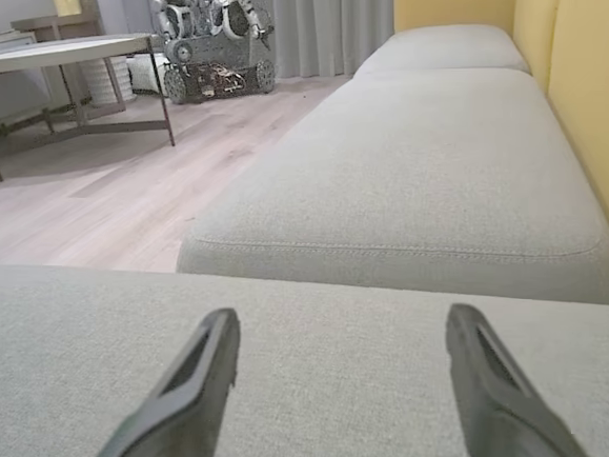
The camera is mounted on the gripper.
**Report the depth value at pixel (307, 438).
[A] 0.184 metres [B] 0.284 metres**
B

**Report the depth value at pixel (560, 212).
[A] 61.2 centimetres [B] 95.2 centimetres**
A

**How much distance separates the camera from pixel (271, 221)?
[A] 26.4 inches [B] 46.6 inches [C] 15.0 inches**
A

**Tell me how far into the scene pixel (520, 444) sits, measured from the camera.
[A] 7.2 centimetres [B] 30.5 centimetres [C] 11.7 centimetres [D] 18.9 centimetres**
A

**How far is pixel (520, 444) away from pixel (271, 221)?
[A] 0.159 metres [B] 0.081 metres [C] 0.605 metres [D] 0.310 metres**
C

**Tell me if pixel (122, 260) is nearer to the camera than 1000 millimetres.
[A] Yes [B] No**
B

